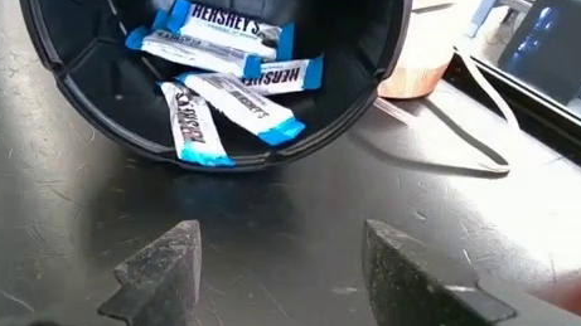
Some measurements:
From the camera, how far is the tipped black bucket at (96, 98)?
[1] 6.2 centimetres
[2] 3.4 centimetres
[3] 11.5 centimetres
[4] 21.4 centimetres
4
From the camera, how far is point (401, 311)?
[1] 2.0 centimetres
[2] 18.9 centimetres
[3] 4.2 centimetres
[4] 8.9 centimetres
4
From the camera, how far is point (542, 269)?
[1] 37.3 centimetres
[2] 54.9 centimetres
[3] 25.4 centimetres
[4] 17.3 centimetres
3
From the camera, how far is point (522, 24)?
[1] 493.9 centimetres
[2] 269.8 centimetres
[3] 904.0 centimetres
2
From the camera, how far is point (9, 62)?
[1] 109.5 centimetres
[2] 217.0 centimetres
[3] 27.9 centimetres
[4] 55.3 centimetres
3
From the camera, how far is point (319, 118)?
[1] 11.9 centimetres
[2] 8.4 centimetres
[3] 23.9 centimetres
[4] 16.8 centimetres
3
